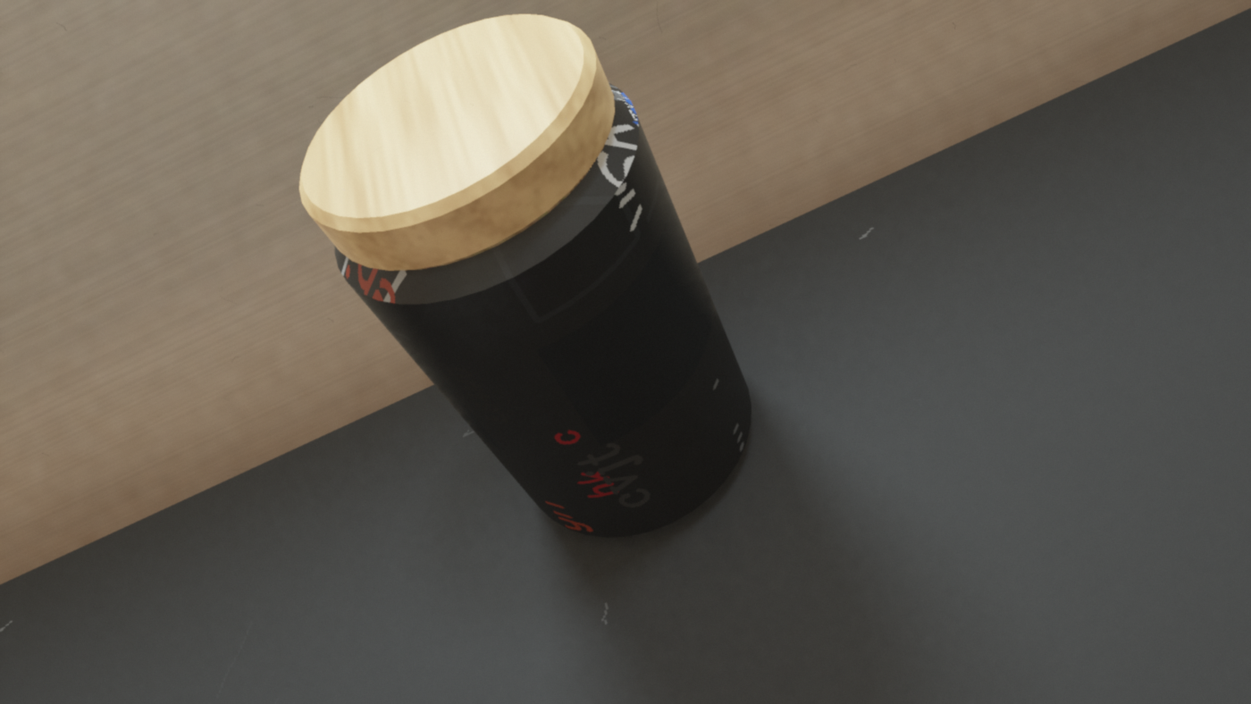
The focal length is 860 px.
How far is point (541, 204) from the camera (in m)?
0.169
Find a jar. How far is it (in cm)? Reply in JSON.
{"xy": [535, 270], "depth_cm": 17.4}
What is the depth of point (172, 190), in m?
0.351
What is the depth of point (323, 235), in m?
0.383
